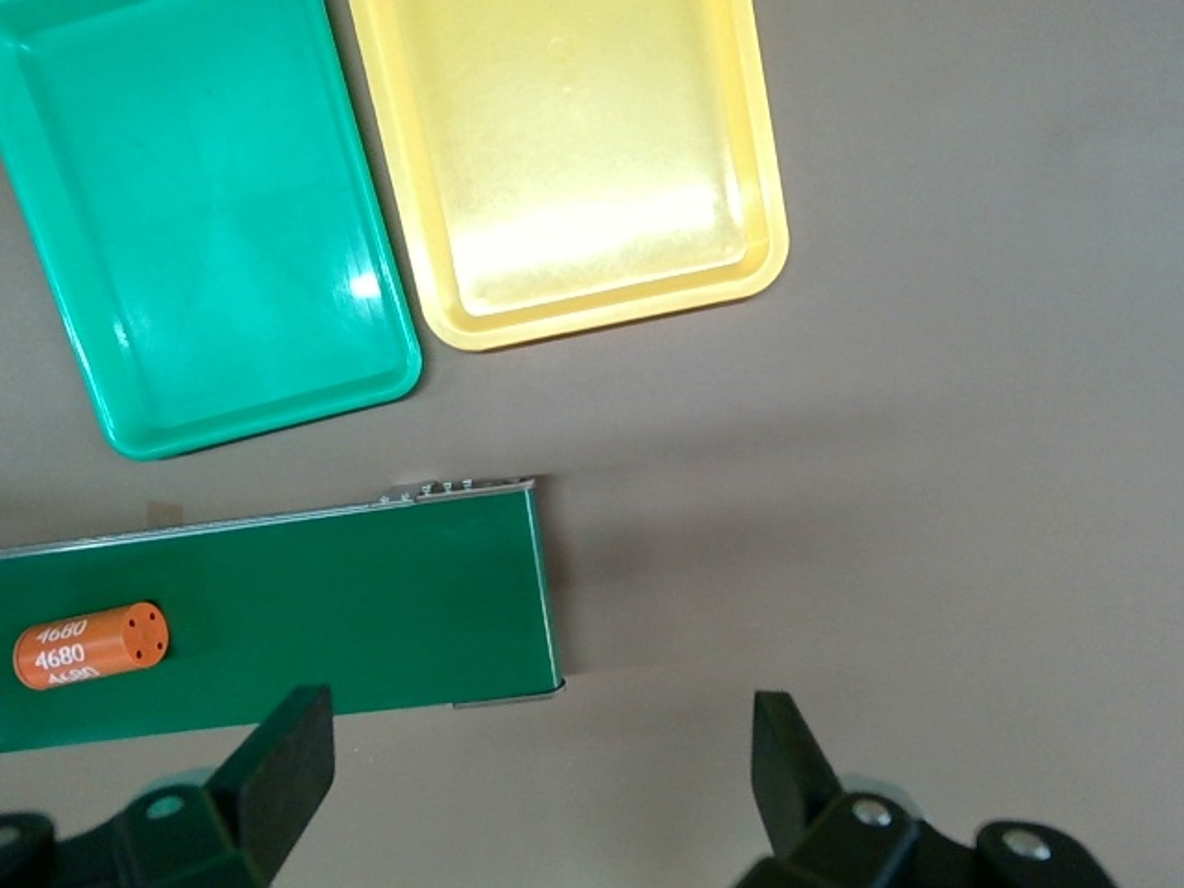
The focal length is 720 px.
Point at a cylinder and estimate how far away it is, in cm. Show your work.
Location: (121, 639)
Endpoints: (83, 614), (97, 677)
Span in the image = √((97 - 83)² + (677 - 614)²) = 65 px
Physical span ≈ 4.5 cm
Distance = focal length · physical span / span in the image = 720 · 4.5 / 65 = 49.8 cm
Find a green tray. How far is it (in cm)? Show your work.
Location: (182, 147)
Endpoints: (37, 244), (364, 153)
Span in the image = √((364 - 37)² + (244 - 153)²) = 339 px
Physical span ≈ 24.8 cm
Distance = focal length · physical span / span in the image = 720 · 24.8 / 339 = 52.7 cm
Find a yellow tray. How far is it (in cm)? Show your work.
Location: (581, 156)
Endpoints: (393, 179), (769, 116)
Span in the image = √((769 - 393)² + (179 - 116)²) = 381 px
Physical span ≈ 26.6 cm
Distance = focal length · physical span / span in the image = 720 · 26.6 / 381 = 50.3 cm
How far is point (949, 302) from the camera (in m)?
0.53
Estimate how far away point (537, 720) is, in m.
0.59
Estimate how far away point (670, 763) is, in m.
0.60
